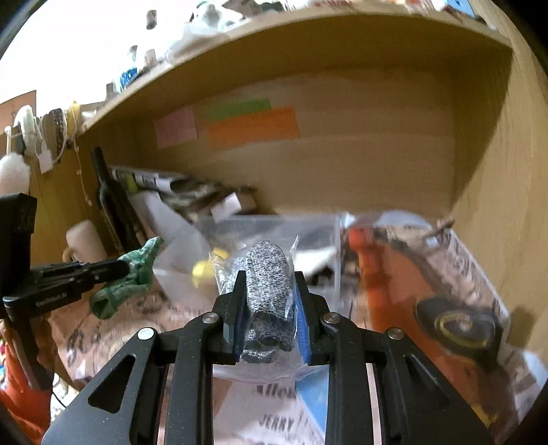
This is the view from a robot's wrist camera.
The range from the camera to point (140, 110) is 336 millimeters.
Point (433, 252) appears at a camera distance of 305 millimeters.
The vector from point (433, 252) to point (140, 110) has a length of 648 millimeters.
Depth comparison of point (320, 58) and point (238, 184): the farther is point (238, 184).
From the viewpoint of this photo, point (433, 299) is 215 millimeters away.
